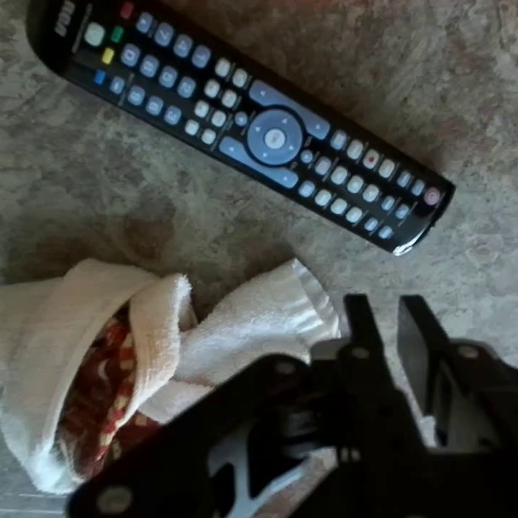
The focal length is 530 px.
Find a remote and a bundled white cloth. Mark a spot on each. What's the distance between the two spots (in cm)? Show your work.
Remote: pixel (121, 45), depth ≈ 21.7 cm
Bundled white cloth: pixel (41, 319), depth ≈ 27.7 cm
Gap across the image ≈ 13.4 cm
Depth gap = 27.7 − 21.7 = 6.0 cm
Total distance = √(gap across the image² + depth gap²) = √(13.4² + 6.0²) = 14.7 cm
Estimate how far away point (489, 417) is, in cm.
9.6
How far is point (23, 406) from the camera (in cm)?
27.4
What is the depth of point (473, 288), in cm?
33.1
